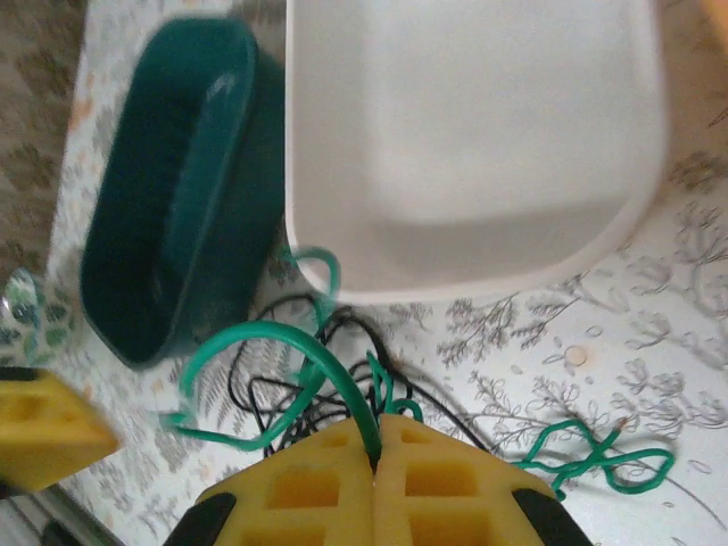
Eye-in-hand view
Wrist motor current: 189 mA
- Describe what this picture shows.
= A yellow gripper is over a table with a patterned covering, where green and black cords lie near a white container and a dark teal one.
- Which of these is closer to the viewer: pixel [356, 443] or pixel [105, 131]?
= pixel [356, 443]
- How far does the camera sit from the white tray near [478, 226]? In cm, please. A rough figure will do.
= 23
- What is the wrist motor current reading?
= The wrist motor current is 189 mA.
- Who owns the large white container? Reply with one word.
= Unknown
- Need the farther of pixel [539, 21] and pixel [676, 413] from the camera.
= pixel [539, 21]
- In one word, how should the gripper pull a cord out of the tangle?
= Slowly
